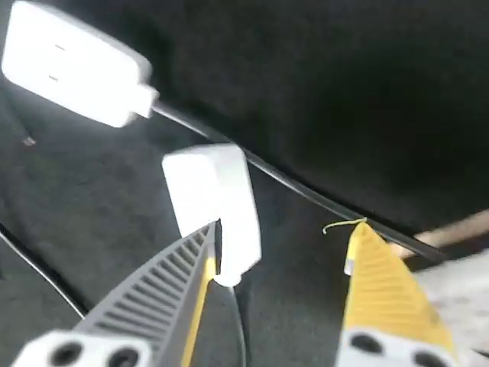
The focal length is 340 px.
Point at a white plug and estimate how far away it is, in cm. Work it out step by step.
Pixel: (58, 57)
Endpoints: (59, 105), (96, 30)
Size in pixels = √((96 - 59)² + (105 - 30)²) = 84 px
True size ≈ 3.8 cm
Distance = focal length · true size / size in pixels = 340 · 3.8 / 84 = 15.4 cm
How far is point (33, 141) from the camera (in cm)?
19.9
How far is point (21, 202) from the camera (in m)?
0.21
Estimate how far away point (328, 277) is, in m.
0.17
